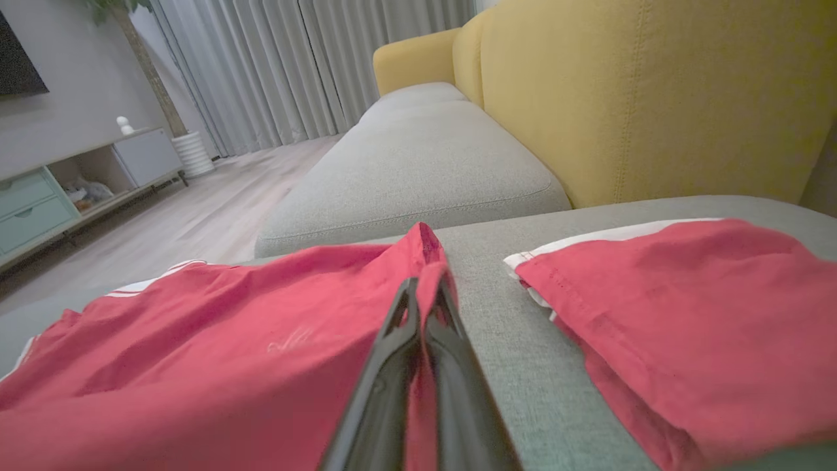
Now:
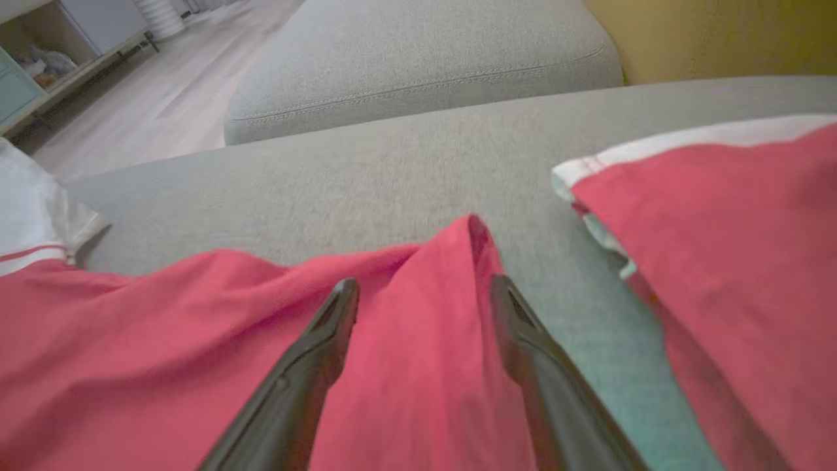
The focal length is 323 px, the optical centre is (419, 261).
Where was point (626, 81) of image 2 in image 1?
[573, 206]
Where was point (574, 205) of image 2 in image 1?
[521, 282]
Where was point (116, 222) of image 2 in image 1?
hidden
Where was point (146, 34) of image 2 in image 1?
[179, 172]
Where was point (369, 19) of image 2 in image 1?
[377, 169]
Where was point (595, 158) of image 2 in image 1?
[529, 252]
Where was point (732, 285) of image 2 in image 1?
[606, 313]
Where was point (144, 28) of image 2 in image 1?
[178, 167]
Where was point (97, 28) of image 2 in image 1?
[138, 166]
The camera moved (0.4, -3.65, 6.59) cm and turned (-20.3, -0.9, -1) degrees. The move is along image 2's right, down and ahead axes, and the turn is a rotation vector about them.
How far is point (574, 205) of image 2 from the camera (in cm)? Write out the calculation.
Same point in image 1: (521, 282)
Lens distortion: small
Corrected for the turn = (521, 282) rotated by (20.3, 0.9, 1) degrees = (532, 167)
Parallax in x = 532 − 574 = -42 px
Pixels from centre = 532 − 419 = 113 px
Depth = (focal length × move right − pixels from centre × move ahead) / parallax = (323 × 0.4 − 113 × 6.59) / (-42) = (129.2 − 744.67) / (-42) = -615.47 / (-42) = 14.7 cm
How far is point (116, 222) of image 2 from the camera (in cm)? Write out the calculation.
Same point in image 1: hidden, so can't triangulate
Estimated depth ≈ 23.9 cm
